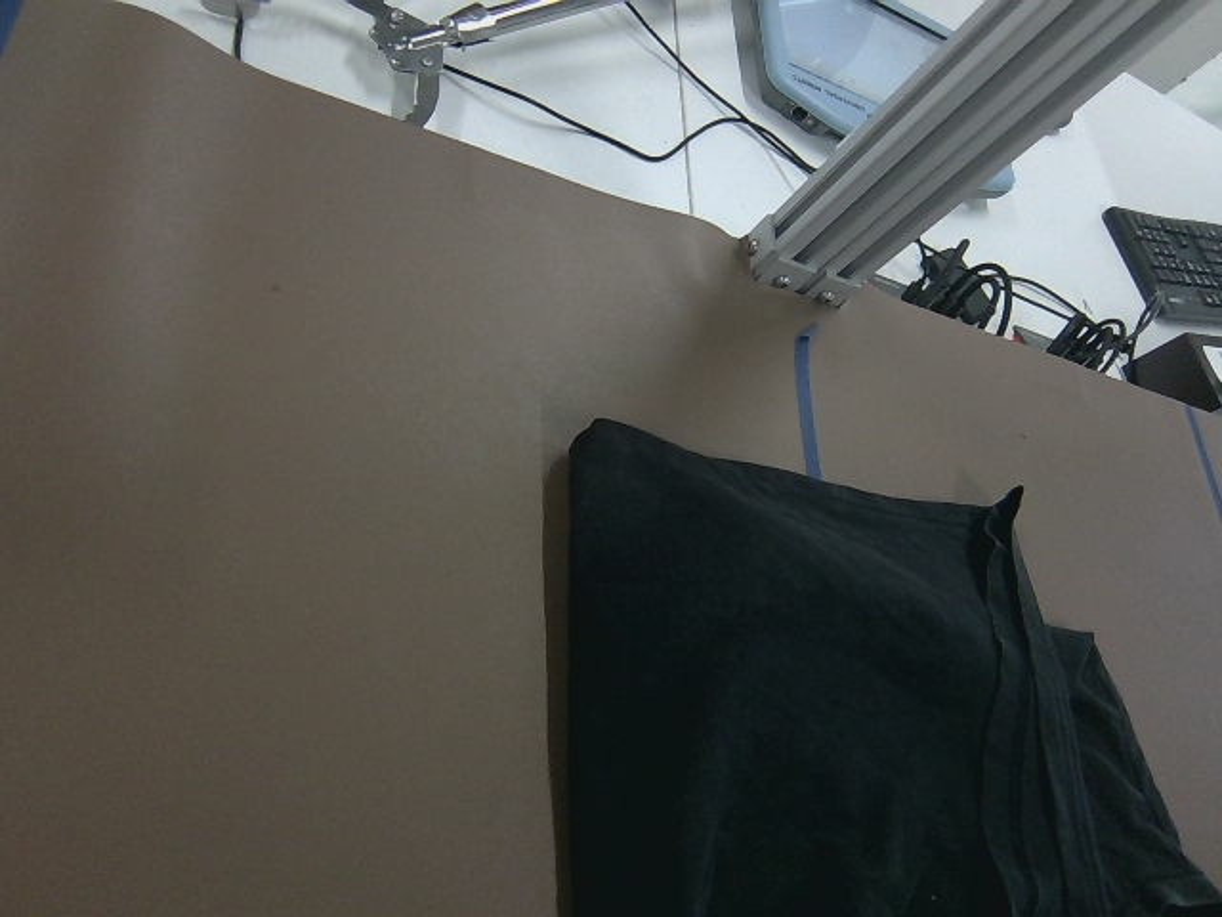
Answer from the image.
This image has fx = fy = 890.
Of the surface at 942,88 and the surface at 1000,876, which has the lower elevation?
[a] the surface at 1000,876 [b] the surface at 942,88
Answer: [a]
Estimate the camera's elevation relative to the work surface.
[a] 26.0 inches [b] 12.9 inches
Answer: [b]
